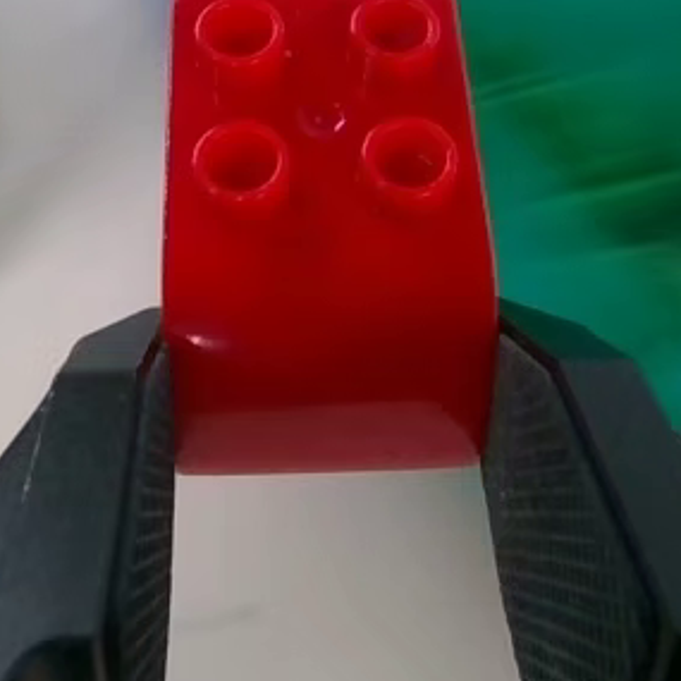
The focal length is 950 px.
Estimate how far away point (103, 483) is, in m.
0.065
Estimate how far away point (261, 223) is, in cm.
8.9
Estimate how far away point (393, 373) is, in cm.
8.7
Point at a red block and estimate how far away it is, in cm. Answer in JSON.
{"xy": [328, 216], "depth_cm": 9.0}
